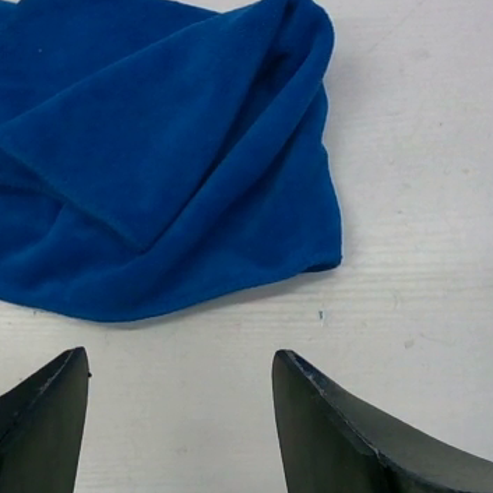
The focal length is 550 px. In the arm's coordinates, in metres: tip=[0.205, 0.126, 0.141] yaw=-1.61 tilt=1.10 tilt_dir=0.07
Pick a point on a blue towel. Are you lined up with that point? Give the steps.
Blue towel: pixel (97, 150)
Spot straight below the gripper: (234, 386)
Gap right in the image ~ -0.057 m
Gap up in the image ~ 0.109 m
Image right, in the arm's axes = (cos(yaw), sin(yaw)) = (cos(-1.61), sin(-1.61)) = (-0.039, -0.999)
Image up, in the arm's axes = (-sin(yaw), cos(yaw)) = (0.999, -0.039)
Move = gap right * image right + gap up * image up = -0.057 * (-0.039, -0.999) + 0.109 * (0.999, -0.039) = (0.111, 0.053) m
New position = tip + move = (0.205, 0.126) + (0.111, 0.053) = (0.316, 0.179) m
Distance to move = sqrt(0.111**2 + 0.053**2) = 0.123 m
Lined up (within 0.02 m)? 0.123 >= 0.02, so no
